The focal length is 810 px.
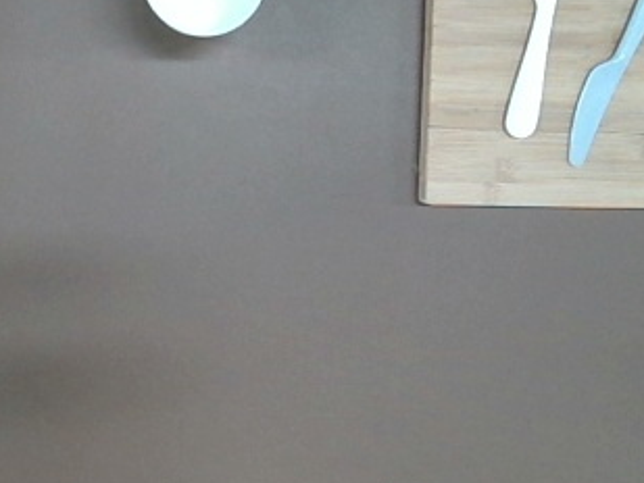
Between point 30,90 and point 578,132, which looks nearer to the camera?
point 30,90

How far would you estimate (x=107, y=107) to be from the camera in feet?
1.786

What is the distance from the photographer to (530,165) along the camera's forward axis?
1.969 feet

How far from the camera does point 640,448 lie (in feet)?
2.165

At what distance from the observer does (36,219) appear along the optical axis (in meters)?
0.543

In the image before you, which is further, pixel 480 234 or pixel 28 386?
pixel 480 234

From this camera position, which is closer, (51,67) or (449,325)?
(51,67)

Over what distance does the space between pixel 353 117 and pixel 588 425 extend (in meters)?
0.296

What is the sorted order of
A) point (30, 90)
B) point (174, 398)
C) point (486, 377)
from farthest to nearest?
point (486, 377) → point (174, 398) → point (30, 90)

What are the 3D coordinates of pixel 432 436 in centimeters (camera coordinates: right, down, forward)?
(8.0, 14.4, 62.4)

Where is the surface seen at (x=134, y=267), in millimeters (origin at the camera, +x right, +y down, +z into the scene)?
(-133, 18, 562)

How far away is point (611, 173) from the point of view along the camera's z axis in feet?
2.016

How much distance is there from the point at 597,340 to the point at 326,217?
0.745ft

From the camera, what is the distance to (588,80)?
598mm

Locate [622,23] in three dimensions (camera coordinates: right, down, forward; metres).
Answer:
(0.209, -0.154, 0.599)

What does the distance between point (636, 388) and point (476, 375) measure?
0.126 m

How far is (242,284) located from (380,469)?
175mm

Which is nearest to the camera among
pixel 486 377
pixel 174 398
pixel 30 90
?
pixel 30 90

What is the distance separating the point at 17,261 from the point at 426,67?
0.318 m

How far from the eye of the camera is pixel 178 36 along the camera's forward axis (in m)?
0.549

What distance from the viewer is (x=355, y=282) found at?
597mm

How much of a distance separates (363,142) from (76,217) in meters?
0.211

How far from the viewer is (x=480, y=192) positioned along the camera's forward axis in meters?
0.596
